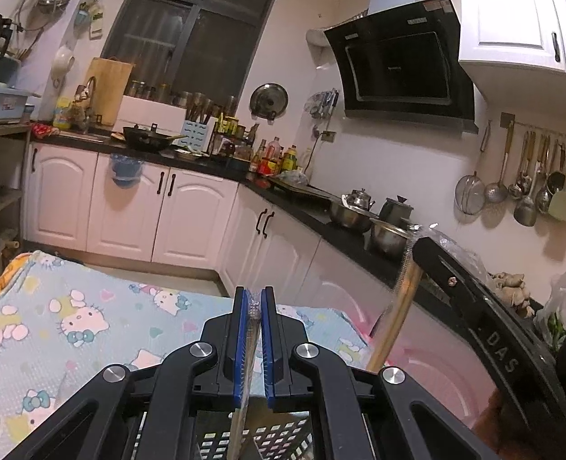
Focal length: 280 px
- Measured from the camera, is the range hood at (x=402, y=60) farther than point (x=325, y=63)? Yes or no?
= No
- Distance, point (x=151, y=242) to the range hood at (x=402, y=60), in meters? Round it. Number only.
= 1.65
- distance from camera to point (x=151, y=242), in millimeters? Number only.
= 1467
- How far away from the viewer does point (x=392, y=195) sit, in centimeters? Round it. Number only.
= 132
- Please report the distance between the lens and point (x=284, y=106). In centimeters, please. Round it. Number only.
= 203
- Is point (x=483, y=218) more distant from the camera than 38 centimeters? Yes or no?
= Yes
